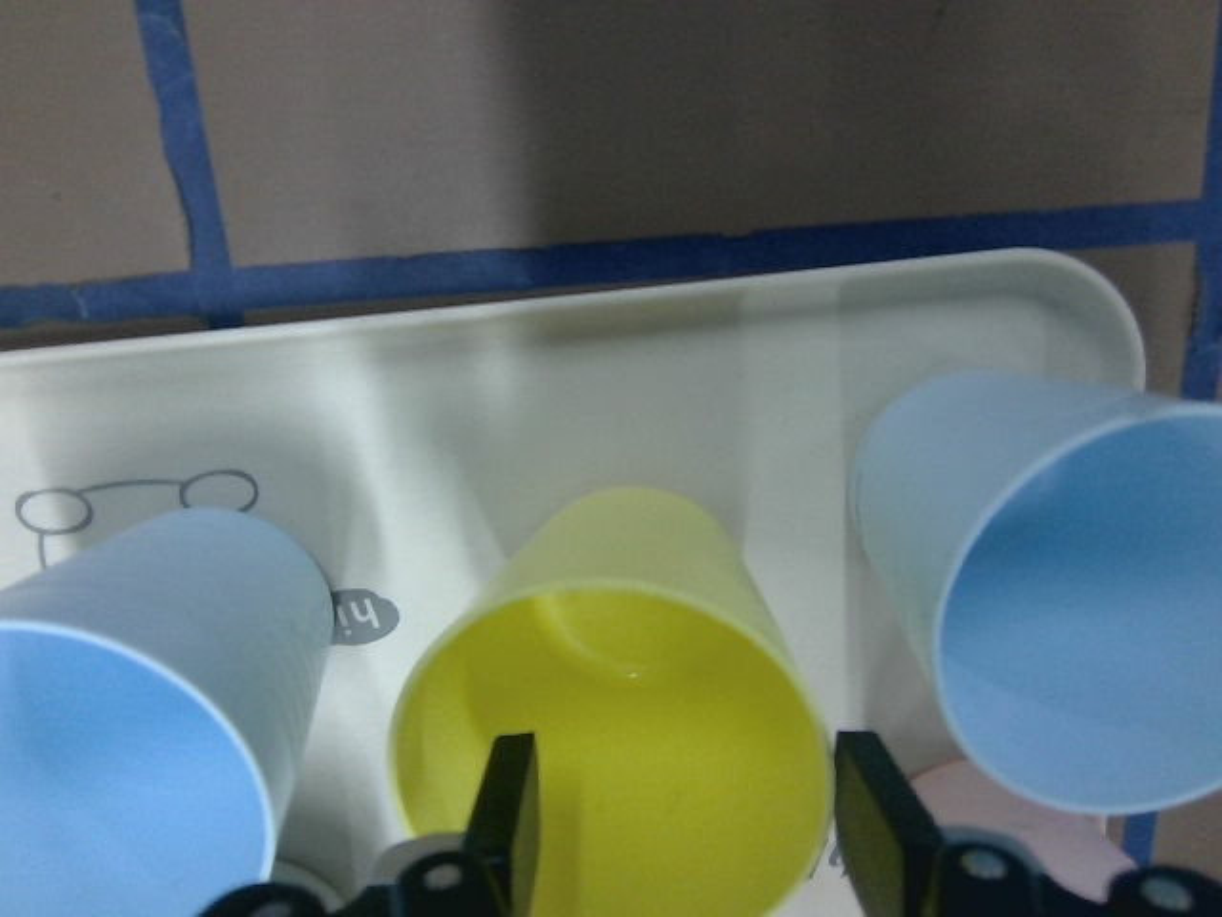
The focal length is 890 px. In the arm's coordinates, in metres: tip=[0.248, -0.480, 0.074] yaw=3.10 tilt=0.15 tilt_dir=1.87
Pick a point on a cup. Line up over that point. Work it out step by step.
Cup: at (625, 644)
Where the gripper would land: (654, 625)
Gap right in the picture ≈ -0.007 m
Gap up in the picture ≈ -0.005 m
Picture right, in the arm's axes = (cos(yaw), sin(yaw)) = (cos(3.10), sin(3.10)) = (-0.999, 0.042)
Picture up, in the arm's axes = (-sin(yaw), cos(yaw)) = (-0.042, -0.999)
Move = gap right × picture right + gap up × picture up = -0.007 × (-0.999, 0.042) + (-0.005) × (-0.042, -0.999) = (0.007, 0.005) m
Target = tip + move = (0.248, -0.480) + (0.007, 0.005) = (0.255, -0.475) m
Length of the move = √(0.007² + 0.005²) = 0.009 m
Lined up before the move (within 0.02 m)? 0.009 < 0.02, so yes
